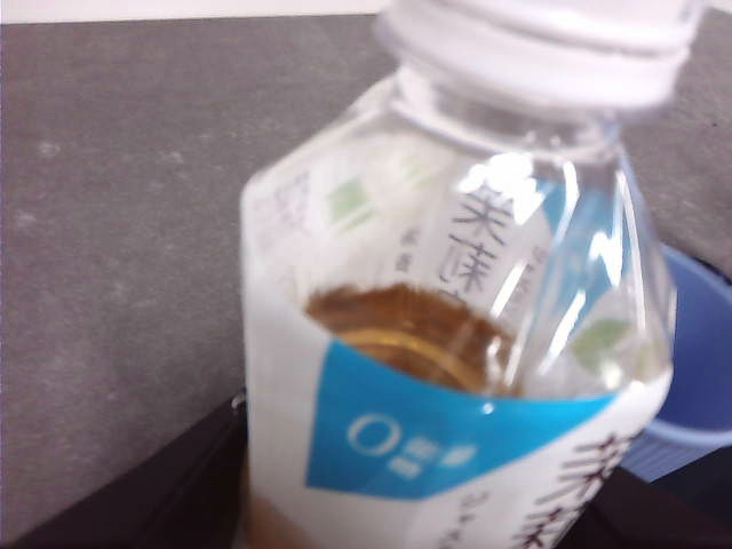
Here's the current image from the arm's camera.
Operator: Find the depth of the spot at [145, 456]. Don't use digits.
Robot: two hundred thirty millimetres
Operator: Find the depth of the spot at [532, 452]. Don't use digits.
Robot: sixty-six millimetres
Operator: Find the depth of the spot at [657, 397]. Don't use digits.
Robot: one hundred fifty-six millimetres
